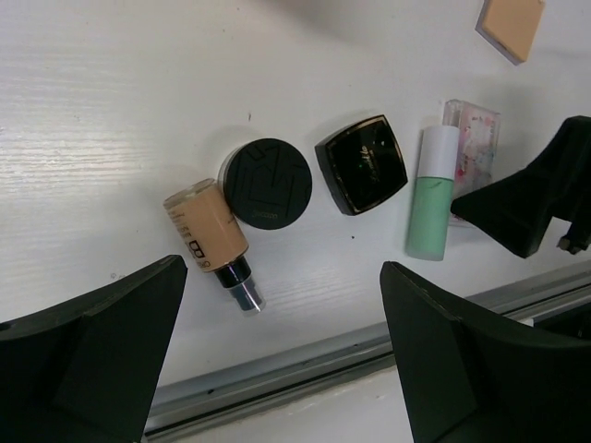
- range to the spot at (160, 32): 231 millimetres.
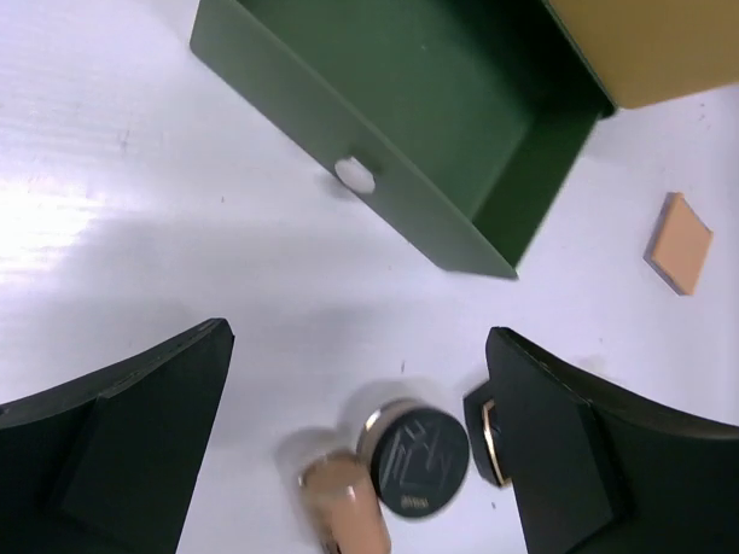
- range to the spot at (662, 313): 409 millimetres.
